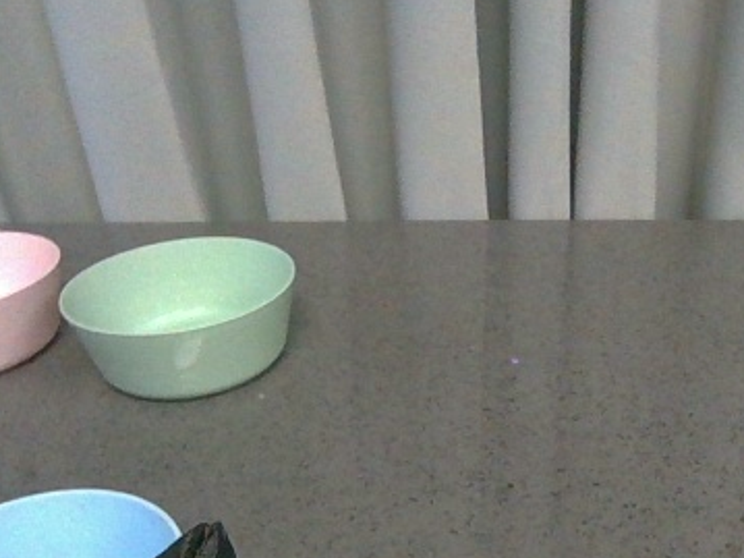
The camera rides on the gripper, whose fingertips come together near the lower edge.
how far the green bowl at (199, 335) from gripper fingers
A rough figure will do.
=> 33 cm
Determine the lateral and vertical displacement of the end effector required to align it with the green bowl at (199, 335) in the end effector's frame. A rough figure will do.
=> left 14 cm, then down 12 cm
